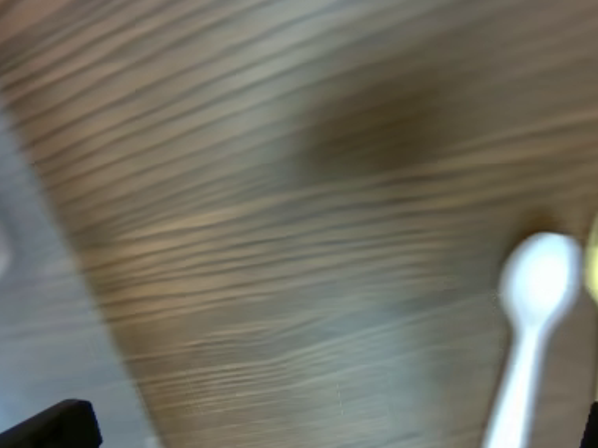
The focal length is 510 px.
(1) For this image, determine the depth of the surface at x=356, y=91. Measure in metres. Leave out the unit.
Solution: 0.233
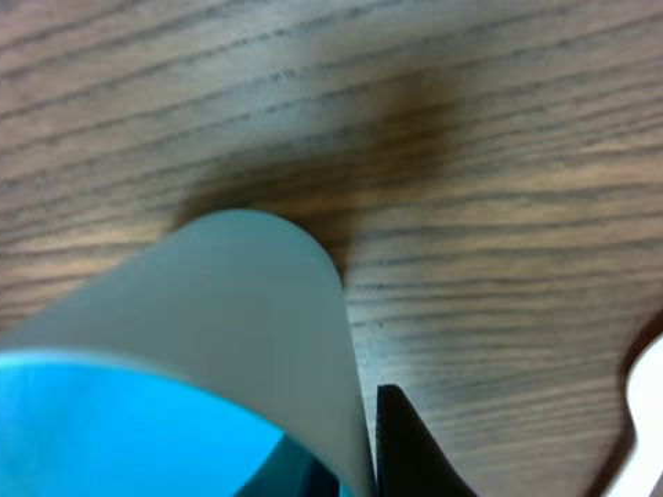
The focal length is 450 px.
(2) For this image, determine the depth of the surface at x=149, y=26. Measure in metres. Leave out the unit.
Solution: 0.115
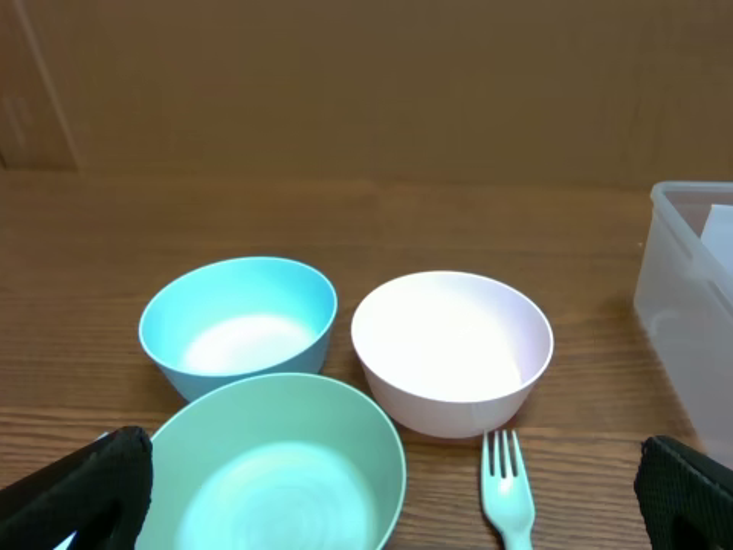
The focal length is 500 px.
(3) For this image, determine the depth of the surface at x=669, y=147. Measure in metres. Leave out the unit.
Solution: 0.539
